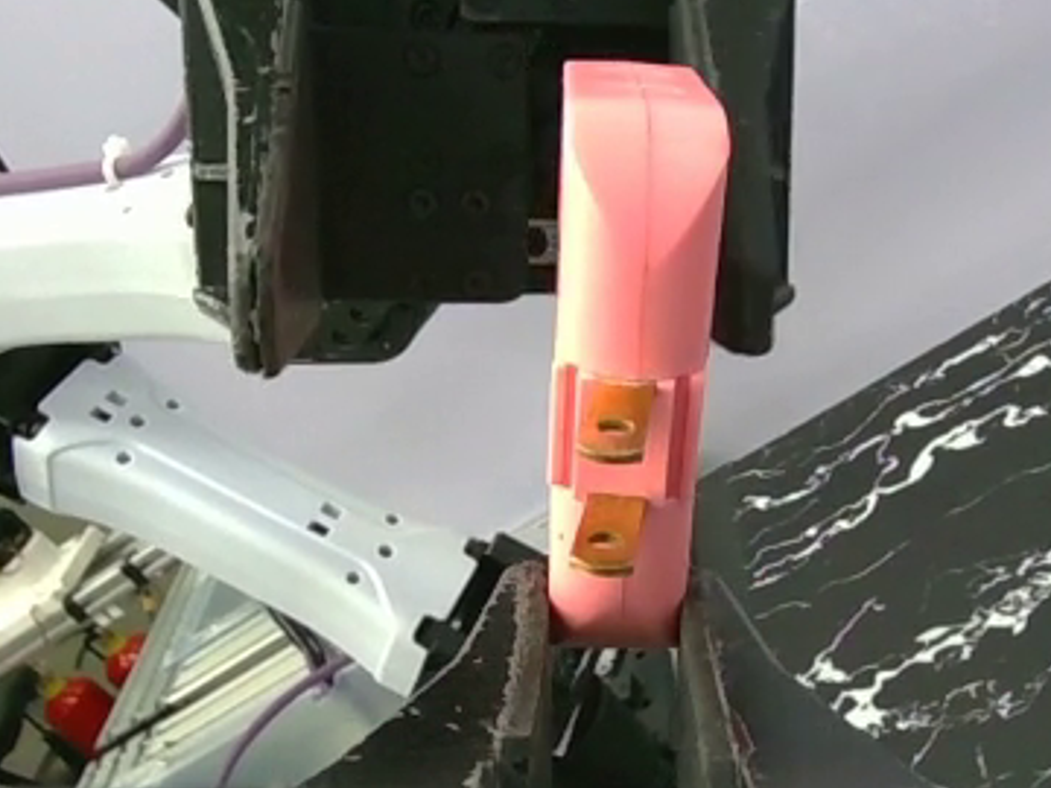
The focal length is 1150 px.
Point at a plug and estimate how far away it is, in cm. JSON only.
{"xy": [629, 296], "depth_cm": 11.1}
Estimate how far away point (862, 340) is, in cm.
77.7
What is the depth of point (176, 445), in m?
0.476
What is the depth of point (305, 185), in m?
0.185
